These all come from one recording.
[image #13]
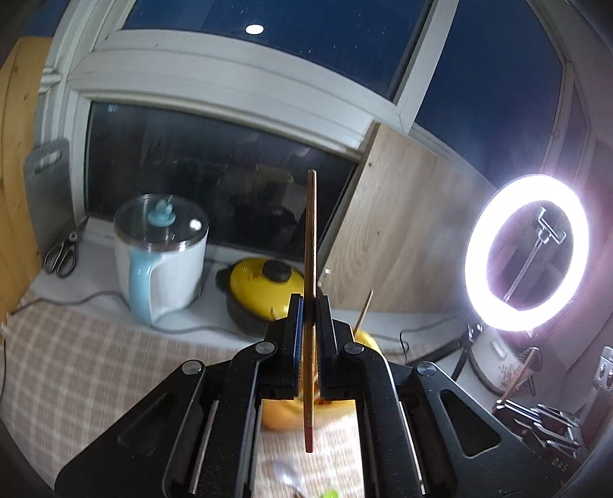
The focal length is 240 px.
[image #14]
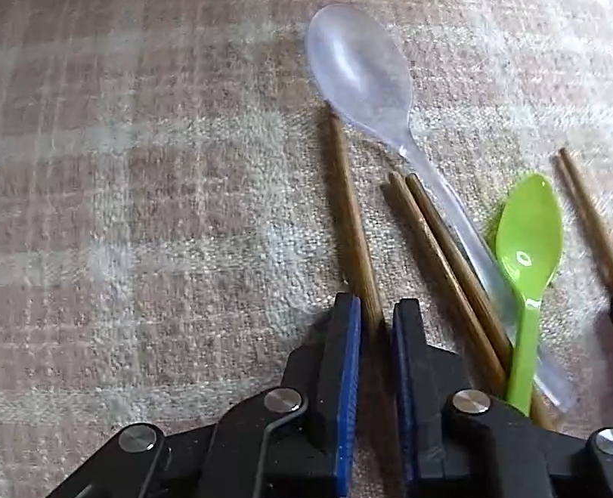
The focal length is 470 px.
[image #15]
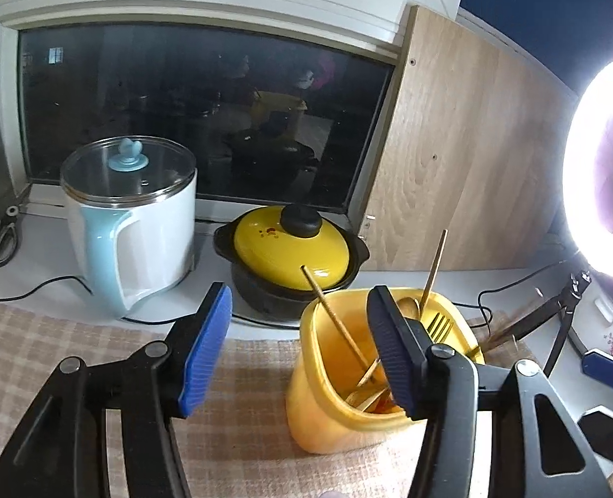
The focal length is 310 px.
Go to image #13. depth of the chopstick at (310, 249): 0.122 meters.
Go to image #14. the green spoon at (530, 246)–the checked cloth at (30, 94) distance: 0.176 meters.
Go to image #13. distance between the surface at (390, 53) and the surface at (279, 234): 0.491 meters.
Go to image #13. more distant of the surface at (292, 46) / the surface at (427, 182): The surface at (427, 182).
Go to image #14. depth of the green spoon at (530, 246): 0.138 meters.
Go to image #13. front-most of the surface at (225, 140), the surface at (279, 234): The surface at (225, 140).
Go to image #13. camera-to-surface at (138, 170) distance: 0.405 meters.
